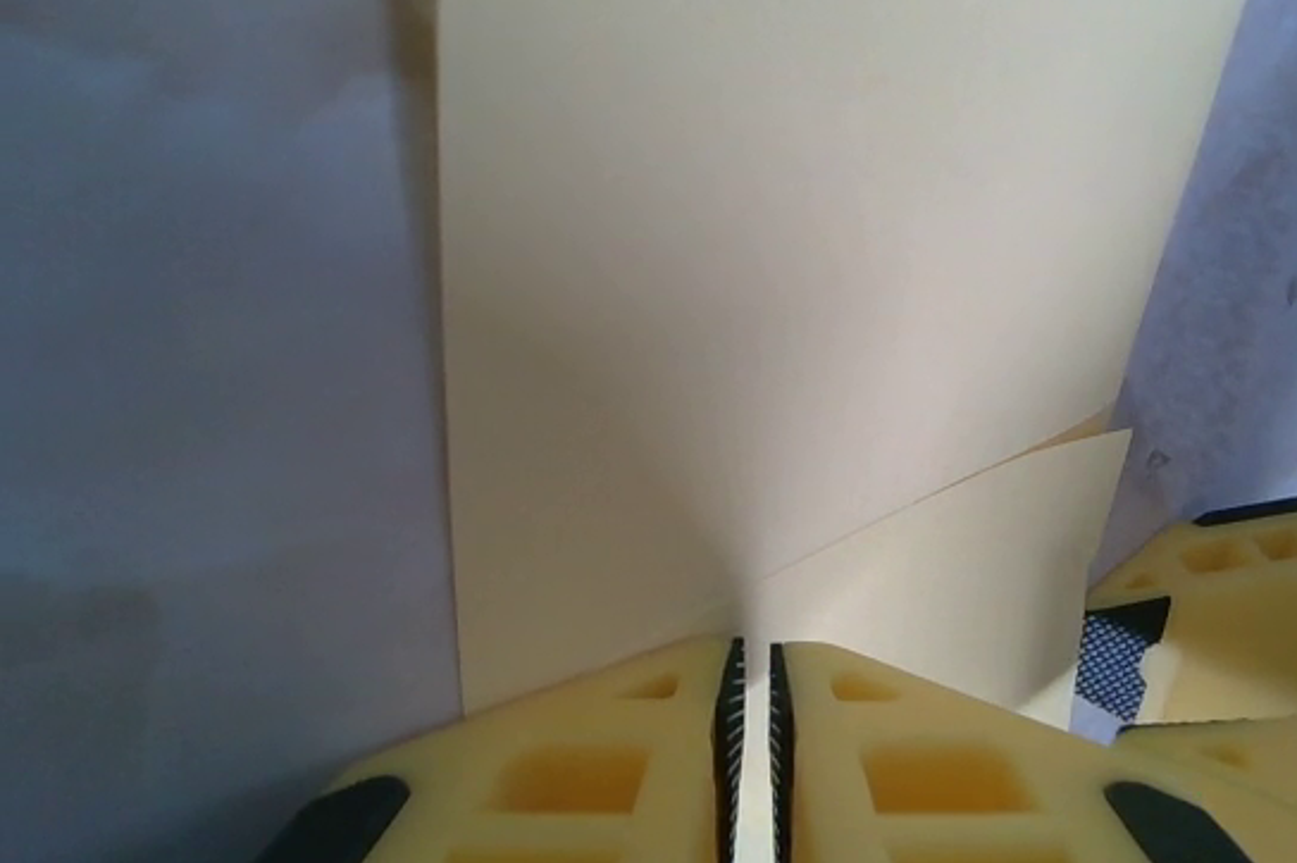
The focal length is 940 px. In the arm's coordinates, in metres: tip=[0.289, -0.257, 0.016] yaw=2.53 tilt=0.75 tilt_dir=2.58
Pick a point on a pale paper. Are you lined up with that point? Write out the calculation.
Pale paper: pixel (828, 58)
Where the gripper would land if lowered straight down: (740, 672)
Gap right in the picture ≈ 0.008 m
Gap up in the picture ≈ 0.060 m
Picture right, in the arm's axes = (cos(yaw), sin(yaw)) = (cos(2.53), sin(2.53)) = (-0.819, 0.574)
Picture up, in the arm's axes = (-sin(yaw), cos(yaw)) = (-0.574, -0.819)
Move = gap right × picture right + gap up × picture up = 0.008 × (-0.819, 0.574) + 0.060 × (-0.574, -0.819) = (-0.041, -0.045) m
New position = tip + move = (0.289, -0.257) + (-0.041, -0.045) = (0.248, -0.302) m
Length of the move = √((-0.041)² + (-0.045)²) = 0.061 m
Lined up (within 0.02 m)? 0.061 ≥ 0.02, so no
